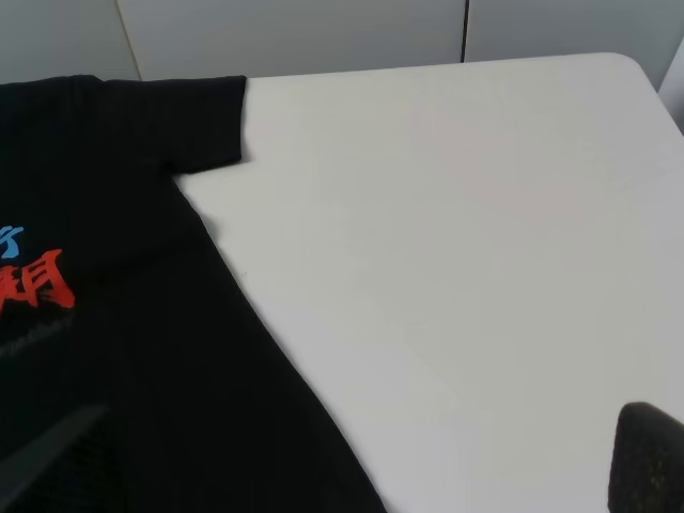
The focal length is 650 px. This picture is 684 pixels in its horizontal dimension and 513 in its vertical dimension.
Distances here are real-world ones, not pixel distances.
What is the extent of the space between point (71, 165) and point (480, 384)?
0.374 m

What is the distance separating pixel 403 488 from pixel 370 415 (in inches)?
1.87

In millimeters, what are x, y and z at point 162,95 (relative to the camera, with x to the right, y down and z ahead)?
(-166, -150, 602)

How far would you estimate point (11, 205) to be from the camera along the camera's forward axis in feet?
1.691

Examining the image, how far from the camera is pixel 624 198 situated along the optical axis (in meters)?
0.505

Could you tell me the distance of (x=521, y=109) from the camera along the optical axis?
56.4cm

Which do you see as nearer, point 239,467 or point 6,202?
point 239,467

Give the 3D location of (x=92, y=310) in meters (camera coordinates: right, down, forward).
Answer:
(-0.173, 0.035, 0.450)

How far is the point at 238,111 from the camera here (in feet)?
1.911

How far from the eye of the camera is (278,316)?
0.442 m

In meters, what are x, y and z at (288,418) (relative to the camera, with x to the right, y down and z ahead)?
(-0.034, 0.096, 0.394)

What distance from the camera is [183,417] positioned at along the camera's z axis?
15.58 inches

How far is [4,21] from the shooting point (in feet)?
2.234

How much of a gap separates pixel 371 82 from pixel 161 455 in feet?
1.211

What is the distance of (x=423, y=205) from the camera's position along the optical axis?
1.641 ft

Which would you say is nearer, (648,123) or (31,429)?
(31,429)

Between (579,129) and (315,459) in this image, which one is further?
(579,129)

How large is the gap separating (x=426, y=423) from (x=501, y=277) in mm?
124

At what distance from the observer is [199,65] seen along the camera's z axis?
0.727 m

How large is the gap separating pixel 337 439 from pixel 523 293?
166 mm

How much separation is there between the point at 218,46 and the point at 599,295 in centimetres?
48.0
